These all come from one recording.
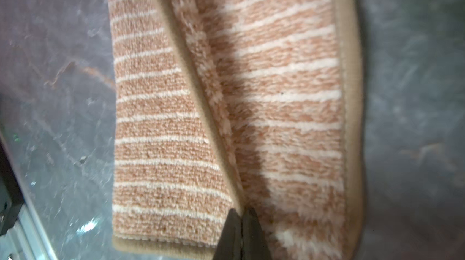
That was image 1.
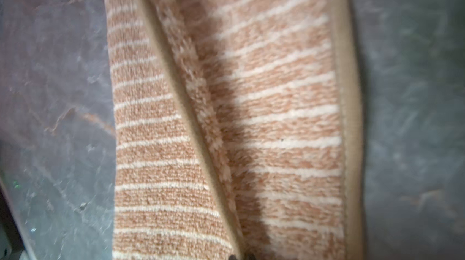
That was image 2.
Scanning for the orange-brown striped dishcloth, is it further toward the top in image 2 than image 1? No.
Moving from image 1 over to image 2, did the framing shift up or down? Up.
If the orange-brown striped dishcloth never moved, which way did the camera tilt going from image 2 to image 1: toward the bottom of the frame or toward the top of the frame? Toward the bottom of the frame.
